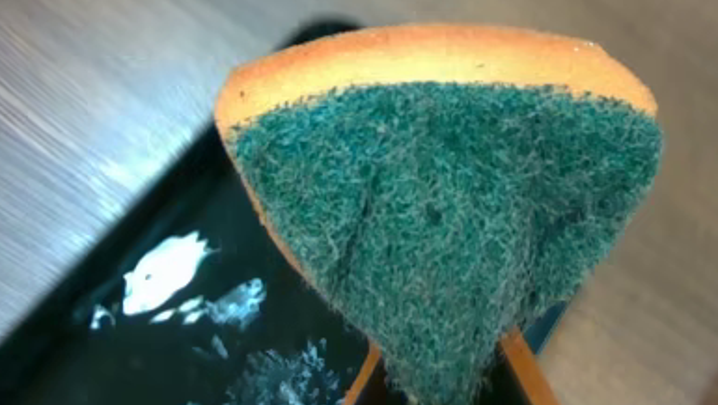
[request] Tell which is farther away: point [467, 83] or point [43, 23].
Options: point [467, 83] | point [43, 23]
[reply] point [43, 23]
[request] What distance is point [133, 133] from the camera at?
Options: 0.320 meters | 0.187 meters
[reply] 0.320 meters
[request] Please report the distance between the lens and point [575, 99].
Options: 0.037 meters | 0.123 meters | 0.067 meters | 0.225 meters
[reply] 0.067 meters
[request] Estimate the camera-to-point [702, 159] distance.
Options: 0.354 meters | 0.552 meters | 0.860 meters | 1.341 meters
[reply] 0.354 meters
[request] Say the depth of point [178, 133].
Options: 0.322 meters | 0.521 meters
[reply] 0.322 meters
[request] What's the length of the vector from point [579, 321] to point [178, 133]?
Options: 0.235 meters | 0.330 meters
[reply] 0.235 meters
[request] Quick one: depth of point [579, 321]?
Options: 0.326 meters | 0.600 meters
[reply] 0.326 meters
